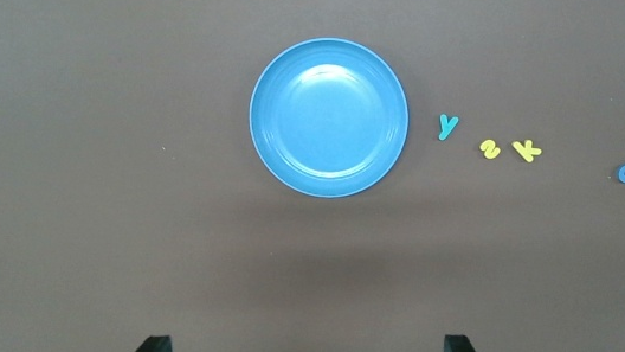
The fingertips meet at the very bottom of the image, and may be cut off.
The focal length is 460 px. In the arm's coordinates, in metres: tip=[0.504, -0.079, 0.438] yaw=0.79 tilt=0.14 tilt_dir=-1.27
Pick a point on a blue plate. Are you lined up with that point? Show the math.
Blue plate: at (329, 117)
Going straight down, the gripper lands at: (353, 149)
Error right in the picture ≈ -0.029 m
Error up in the picture ≈ 0.040 m
Picture right, in the arm's axes = (cos(yaw), sin(yaw)) = (cos(0.79), sin(0.79)) = (0.704, 0.710)
Picture up, in the arm's axes = (-sin(yaw), cos(yaw)) = (-0.710, 0.704)
Move = error right × picture right + error up × picture up = -0.029 × (0.704, 0.710) + 0.040 × (-0.710, 0.704) = (-0.049, 0.008) m
Goal = tip + move = (0.504, -0.079) + (-0.049, 0.008) = (0.455, -0.071) m
Distance to move = √((-0.049)² + 0.008²) = 0.050 m
Lined up (within 0.02 m)? 0.050 ≥ 0.02, so no
